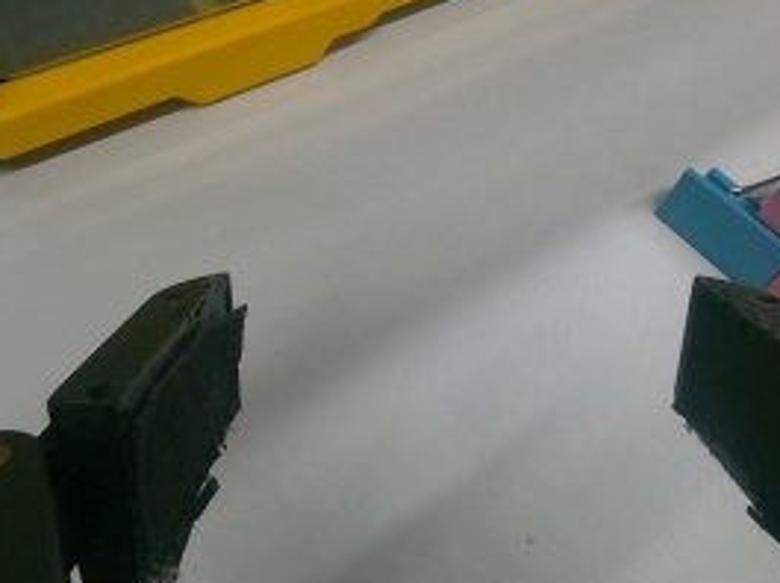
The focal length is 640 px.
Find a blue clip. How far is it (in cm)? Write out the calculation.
Location: (704, 210)
Edge pixels: (678, 184), (779, 269)
Apparent size = sqrt((779 - 678)^2 + (269 - 184)^2) = 132 px
Real size: about 4.0 cm
Depth = focal length * real size / apparent size = 640 * 4.0 / 132 = 19.4 cm
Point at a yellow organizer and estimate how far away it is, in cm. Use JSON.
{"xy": [51, 25], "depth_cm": 19.4}
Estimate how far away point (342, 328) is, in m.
0.18
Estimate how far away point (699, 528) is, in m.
0.16
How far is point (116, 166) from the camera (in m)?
0.22
